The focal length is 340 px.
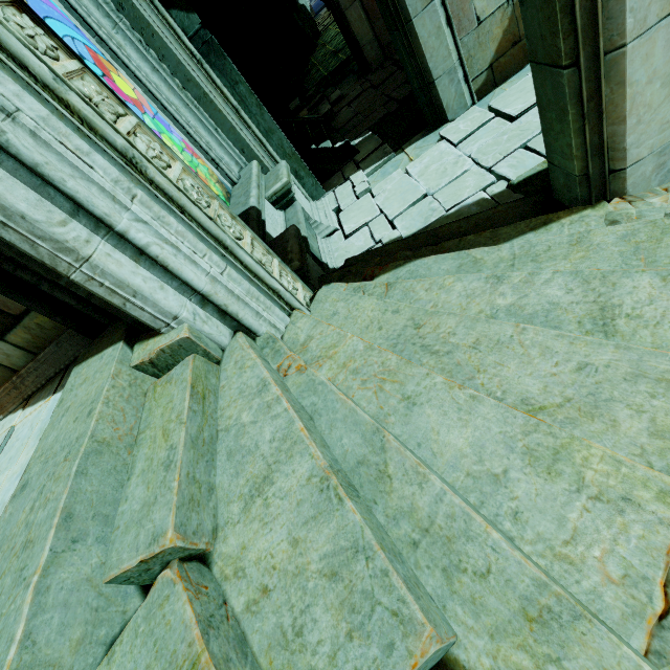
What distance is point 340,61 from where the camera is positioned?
13.0 m

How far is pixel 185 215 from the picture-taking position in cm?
258

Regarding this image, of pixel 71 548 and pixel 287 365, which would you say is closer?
pixel 71 548

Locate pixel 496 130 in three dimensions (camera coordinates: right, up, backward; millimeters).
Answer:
(2444, 3093, -5062)

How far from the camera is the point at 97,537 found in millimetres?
1826

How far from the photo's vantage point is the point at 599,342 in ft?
6.02

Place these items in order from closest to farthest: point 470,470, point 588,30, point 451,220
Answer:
point 470,470 → point 588,30 → point 451,220

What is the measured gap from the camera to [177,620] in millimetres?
1414

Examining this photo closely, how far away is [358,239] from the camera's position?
18.4 feet

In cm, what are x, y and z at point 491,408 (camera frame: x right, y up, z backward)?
(84, -39, -179)

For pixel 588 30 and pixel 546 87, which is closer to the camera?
pixel 588 30

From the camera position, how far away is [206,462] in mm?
2047

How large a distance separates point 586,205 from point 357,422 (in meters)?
2.91

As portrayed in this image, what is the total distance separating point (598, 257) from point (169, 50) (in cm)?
624

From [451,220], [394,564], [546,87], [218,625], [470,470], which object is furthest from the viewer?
[451,220]

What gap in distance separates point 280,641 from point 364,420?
1.01 m

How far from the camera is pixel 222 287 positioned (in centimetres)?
279

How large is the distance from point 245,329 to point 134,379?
94cm

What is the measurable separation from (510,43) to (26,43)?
21.9ft

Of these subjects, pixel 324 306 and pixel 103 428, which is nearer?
pixel 103 428

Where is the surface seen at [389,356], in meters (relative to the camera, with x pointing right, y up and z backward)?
(0.39, -0.15, -2.37)

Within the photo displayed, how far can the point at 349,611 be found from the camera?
1251mm

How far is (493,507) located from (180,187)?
112 inches
